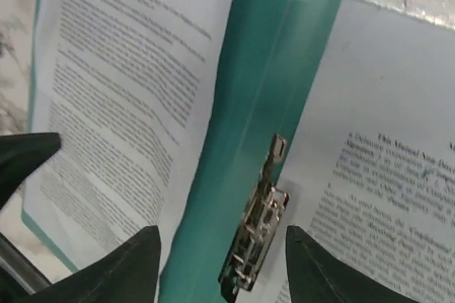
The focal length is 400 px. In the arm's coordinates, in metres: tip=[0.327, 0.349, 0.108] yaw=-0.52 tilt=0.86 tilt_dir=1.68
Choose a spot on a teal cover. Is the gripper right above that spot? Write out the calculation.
Teal cover: pixel (281, 18)
Going straight down, the gripper lands at: (315, 191)
Offset right in the image ≈ -0.021 m
Offset up in the image ≈ 0.091 m
Image right, in the arm's axes = (cos(yaw), sin(yaw)) = (cos(-0.52), sin(-0.52)) = (0.868, -0.497)
Image up, in the arm's axes = (-sin(yaw), cos(yaw)) = (0.497, 0.868)
Move = offset right · image right + offset up · image up = -0.021 · (0.868, -0.497) + 0.091 · (0.497, 0.868) = (0.027, 0.089) m
Goal = tip + move = (0.327, 0.349) + (0.027, 0.089) = (0.354, 0.438) m
Length of the move = √(0.027² + 0.089²) = 0.093 m
Lined up (within 0.02 m)? 0.093 ≥ 0.02, so no
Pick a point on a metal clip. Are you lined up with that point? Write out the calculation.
Metal clip: pixel (268, 201)
Going straight down, the gripper lands at: (315, 191)
Offset right in the image ≈ -0.028 m
Offset up in the image ≈ -0.009 m
Image right, in the arm's axes = (cos(yaw), sin(yaw)) = (cos(-0.52), sin(-0.52)) = (0.868, -0.497)
Image up, in the arm's axes = (-sin(yaw), cos(yaw)) = (0.497, 0.868)
Move = offset right · image right + offset up · image up = -0.028 · (0.868, -0.497) + (-0.009) · (0.497, 0.868) = (-0.029, 0.006) m
Goal = tip + move = (0.327, 0.349) + (-0.029, 0.006) = (0.298, 0.355) m
Length of the move = √((-0.029)² + 0.006²) = 0.030 m
Lined up (within 0.02 m)? 0.030 ≥ 0.02, so no
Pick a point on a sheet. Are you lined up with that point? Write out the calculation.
Sheet: pixel (421, 170)
Going straight down, the gripper lands at: (315, 191)
Offset right in the image ≈ 0.053 m
Offset up in the image ≈ 0.016 m
Image right, in the arm's axes = (cos(yaw), sin(yaw)) = (cos(-0.52), sin(-0.52)) = (0.868, -0.497)
Image up, in the arm's axes = (-sin(yaw), cos(yaw)) = (0.497, 0.868)
Move = offset right · image right + offset up · image up = 0.053 · (0.868, -0.497) + 0.016 · (0.497, 0.868) = (0.054, -0.012) m
Goal = tip + move = (0.327, 0.349) + (0.054, -0.012) = (0.381, 0.337) m
Length of the move = √(0.054² + (-0.012)²) = 0.055 m
Lined up (within 0.02 m)? 0.055 ≥ 0.02, so no
